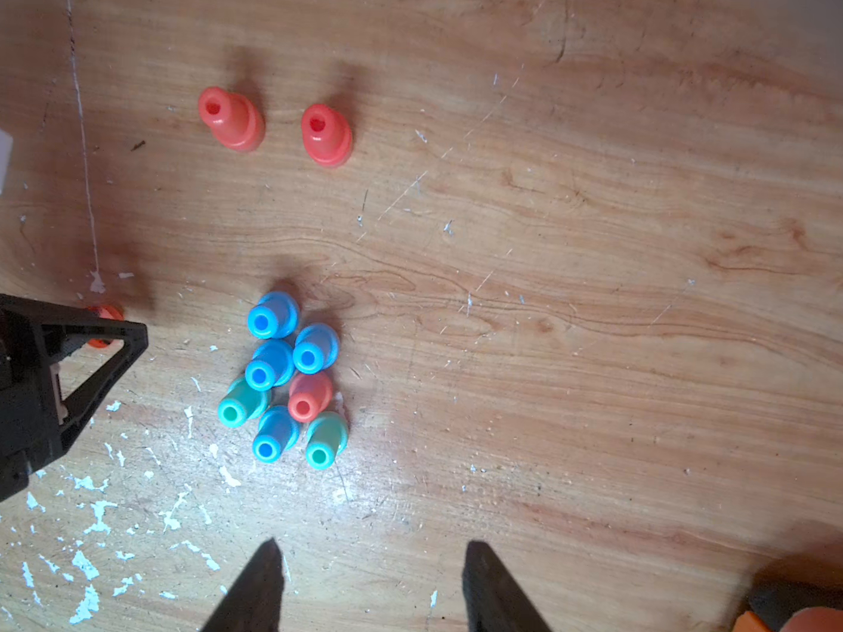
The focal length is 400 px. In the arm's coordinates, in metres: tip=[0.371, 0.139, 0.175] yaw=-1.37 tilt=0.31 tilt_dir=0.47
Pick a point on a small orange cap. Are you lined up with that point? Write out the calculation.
Small orange cap: at (229, 112)
Going straight down, the gripper lands at: (399, 379)
Offset right in the picture ≈ -0.083 m
Offset up in the picture ≈ 0.134 m
Picture right, in the arm's axes = (cos(yaw), sin(yaw)) = (cos(-1.37), sin(-1.37)) = (0.199, -0.980)
Picture up, in the arm's axes = (-sin(yaw), cos(yaw)) = (0.980, 0.199)
Move = offset right * picture right + offset up * picture up = -0.083 * (0.199, -0.980) + 0.134 * (0.980, 0.199) = (0.115, 0.108) m
Target = tip + move = (0.371, 0.139) + (0.115, 0.108) = (0.486, 0.247) m
Length of the move = sqrt(0.115^2 + 0.108^2) = 0.158 m
Lined up (within 0.02 m)? 0.158 >= 0.02, so no
